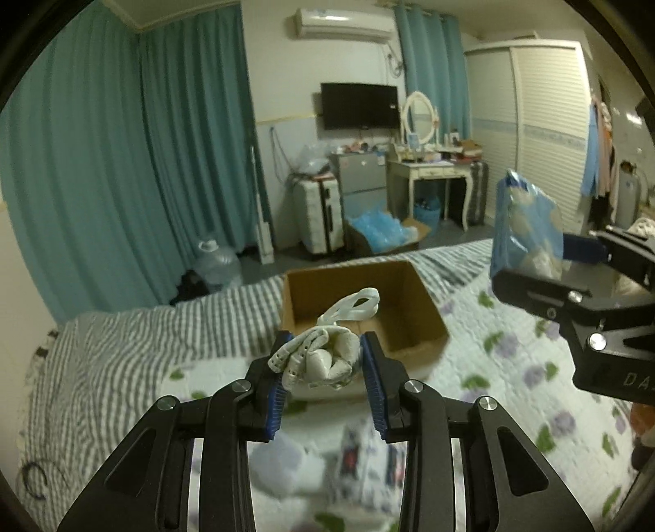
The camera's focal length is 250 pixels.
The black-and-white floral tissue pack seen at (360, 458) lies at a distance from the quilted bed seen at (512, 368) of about one foot.
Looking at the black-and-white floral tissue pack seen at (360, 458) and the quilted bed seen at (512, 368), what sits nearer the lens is the black-and-white floral tissue pack.
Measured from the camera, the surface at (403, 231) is five feet away.
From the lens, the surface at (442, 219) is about eight feet away.
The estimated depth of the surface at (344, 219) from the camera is six feet.
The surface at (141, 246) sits four feet from the camera.
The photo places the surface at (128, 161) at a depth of four feet.
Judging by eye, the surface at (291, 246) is seven feet from the camera.
